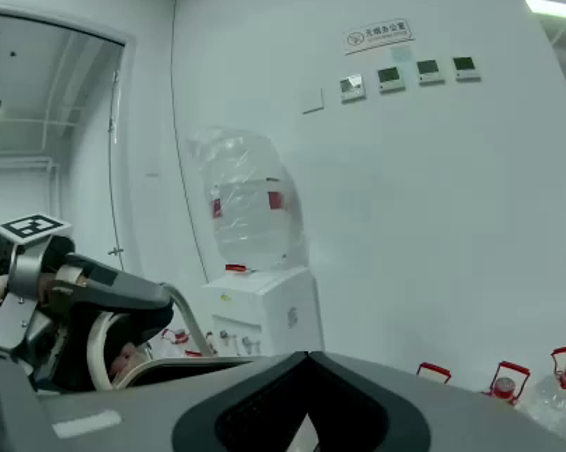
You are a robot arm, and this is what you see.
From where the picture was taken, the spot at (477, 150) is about 45.2 centimeters away.
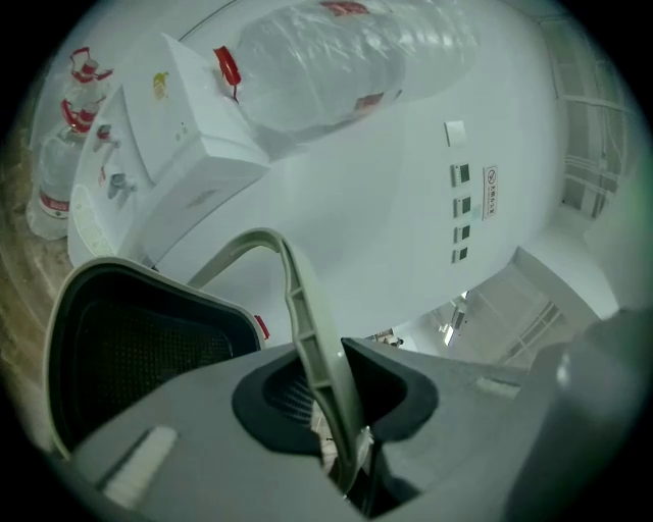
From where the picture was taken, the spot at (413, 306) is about 79.2 centimeters away.
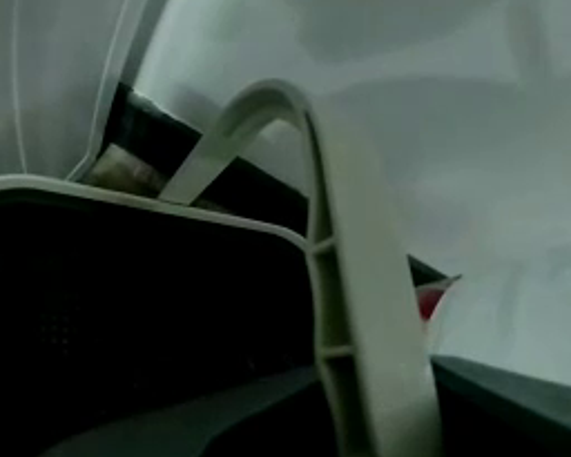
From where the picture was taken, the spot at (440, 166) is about 28.8 centimeters away.
